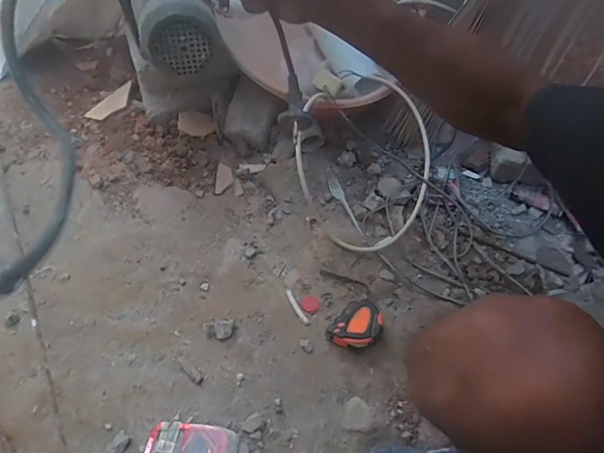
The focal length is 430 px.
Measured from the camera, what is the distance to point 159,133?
3.127 feet

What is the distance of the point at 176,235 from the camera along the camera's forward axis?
2.723 ft

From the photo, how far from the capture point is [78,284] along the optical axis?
2.471 feet

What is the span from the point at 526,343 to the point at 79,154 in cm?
96.0

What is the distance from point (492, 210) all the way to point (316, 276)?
1.325 feet

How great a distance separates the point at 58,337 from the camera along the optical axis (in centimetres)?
69.9

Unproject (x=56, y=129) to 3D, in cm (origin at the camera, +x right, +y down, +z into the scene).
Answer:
(-55.5, -22.1, 100.3)

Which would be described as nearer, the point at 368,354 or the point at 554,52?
the point at 368,354

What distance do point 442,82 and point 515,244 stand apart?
1.725 ft

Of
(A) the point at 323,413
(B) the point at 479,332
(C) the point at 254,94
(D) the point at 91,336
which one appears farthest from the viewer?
(C) the point at 254,94

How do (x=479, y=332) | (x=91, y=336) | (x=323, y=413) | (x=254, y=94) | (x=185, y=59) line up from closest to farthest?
(x=479, y=332), (x=323, y=413), (x=91, y=336), (x=185, y=59), (x=254, y=94)

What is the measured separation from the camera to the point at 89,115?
102.0cm

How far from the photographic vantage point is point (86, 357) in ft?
2.271

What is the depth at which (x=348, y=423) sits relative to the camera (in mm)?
639

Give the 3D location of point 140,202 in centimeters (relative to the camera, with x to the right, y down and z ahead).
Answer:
(-31.6, -4.7, 85.8)

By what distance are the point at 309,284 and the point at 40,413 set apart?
0.451 metres

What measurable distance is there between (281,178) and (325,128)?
0.190 m

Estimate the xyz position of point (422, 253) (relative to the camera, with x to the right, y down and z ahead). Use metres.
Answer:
(0.235, 0.053, 0.817)

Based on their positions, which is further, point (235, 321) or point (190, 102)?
point (190, 102)

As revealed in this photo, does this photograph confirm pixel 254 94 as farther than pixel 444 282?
Yes

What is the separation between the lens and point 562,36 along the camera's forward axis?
0.775m

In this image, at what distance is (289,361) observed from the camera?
0.695 m

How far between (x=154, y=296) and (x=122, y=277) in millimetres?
67
